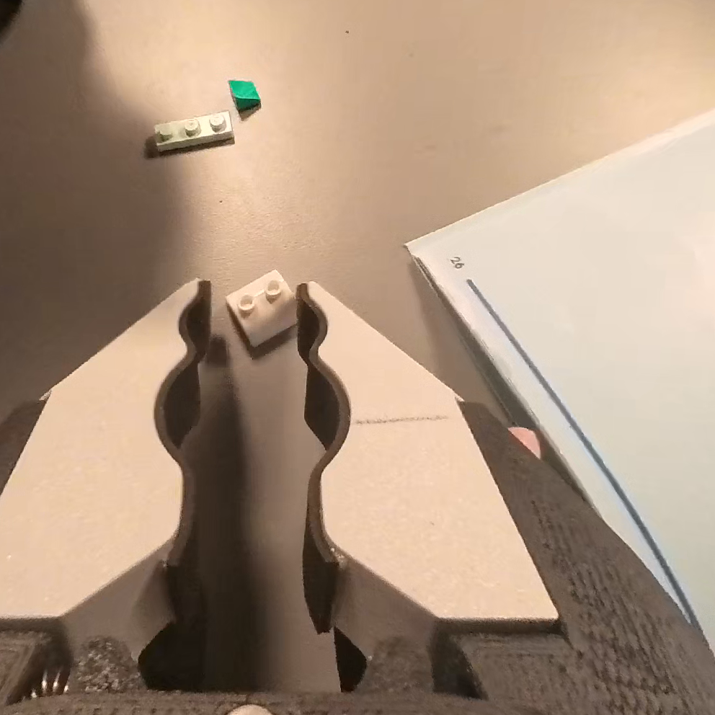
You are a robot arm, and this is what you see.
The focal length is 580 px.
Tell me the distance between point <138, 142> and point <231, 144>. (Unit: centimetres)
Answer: Best guess: 3.0 centimetres.
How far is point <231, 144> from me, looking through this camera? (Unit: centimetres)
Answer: About 17.5 centimetres.
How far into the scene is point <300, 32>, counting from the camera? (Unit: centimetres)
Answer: Somewhere near 19.0 centimetres.
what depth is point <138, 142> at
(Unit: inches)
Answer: It's 6.9 inches away.
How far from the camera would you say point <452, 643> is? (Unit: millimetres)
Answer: Its depth is about 66 millimetres.
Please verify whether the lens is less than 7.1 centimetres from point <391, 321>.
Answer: No.
